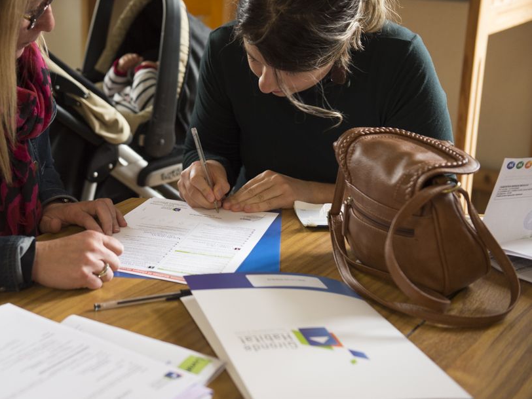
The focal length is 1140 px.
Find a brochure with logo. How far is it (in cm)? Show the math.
Position in the image: (309, 341)
Endpoints: (182, 300), (470, 396)
Size in pixels = sqrt((470 - 182)**2 + (396 - 300)**2) = 304 px
Physical size ~ 34.9 cm
Distance from the camera = focal length * physical size / size in pixels = 1140 * 34.9 / 304 = 130.9 cm
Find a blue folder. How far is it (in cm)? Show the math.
Position in the image: (257, 255)
Endpoints: (114, 276), (278, 246)
Size in pixels = sqrt((278 - 114)**2 + (276 - 246)**2) = 167 px
Physical size ~ 22.5 cm
Distance from the camera = focal length * physical size / size in pixels = 1140 * 22.5 / 167 = 153.6 cm
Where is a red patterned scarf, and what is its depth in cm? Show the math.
Position in the image: (23, 184)
Endpoints: (4, 235), (36, 46)
Size in pixels = sqrt((36 - 4)**2 + (235 - 46)**2) = 192 px
Physical size ~ 28.7 cm
Distance from the camera = focal length * physical size / size in pixels = 1140 * 28.7 / 192 = 170.4 cm
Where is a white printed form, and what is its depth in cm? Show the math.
Position in the image: (187, 238)
Endpoints: (122, 243), (266, 230)
Size in pixels = sqrt((266 - 122)**2 + (243 - 230)**2) = 145 px
Physical size ~ 20.2 cm
Distance from the camera = focal length * physical size / size in pixels = 1140 * 20.2 / 145 = 158.8 cm
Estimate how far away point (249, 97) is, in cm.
192.5
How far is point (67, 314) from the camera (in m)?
1.388
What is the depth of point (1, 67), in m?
1.549
